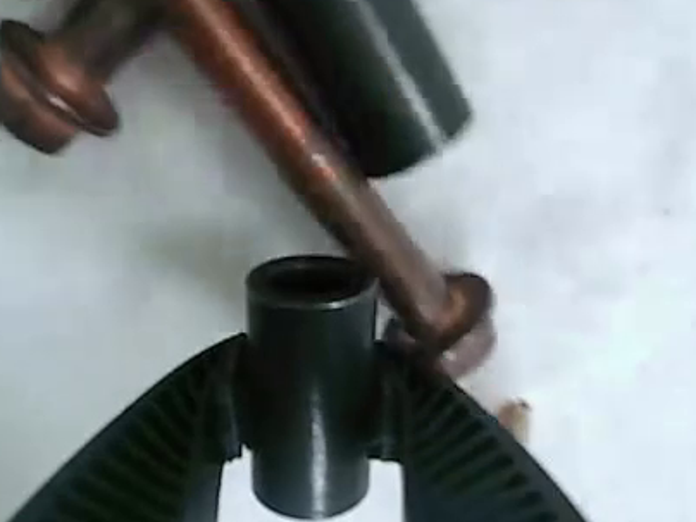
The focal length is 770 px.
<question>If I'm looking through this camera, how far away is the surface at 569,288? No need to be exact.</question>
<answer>0.13 meters</answer>
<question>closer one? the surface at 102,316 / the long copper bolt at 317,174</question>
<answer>the long copper bolt at 317,174</answer>
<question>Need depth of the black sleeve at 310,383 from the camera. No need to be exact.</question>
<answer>0.11 meters</answer>
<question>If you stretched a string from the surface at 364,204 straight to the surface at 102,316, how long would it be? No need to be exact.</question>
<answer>0.05 meters</answer>
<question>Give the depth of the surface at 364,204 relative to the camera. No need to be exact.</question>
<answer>0.12 meters</answer>
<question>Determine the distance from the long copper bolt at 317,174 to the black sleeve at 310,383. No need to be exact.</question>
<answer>0.03 meters</answer>
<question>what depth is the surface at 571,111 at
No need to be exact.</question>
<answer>0.12 meters</answer>
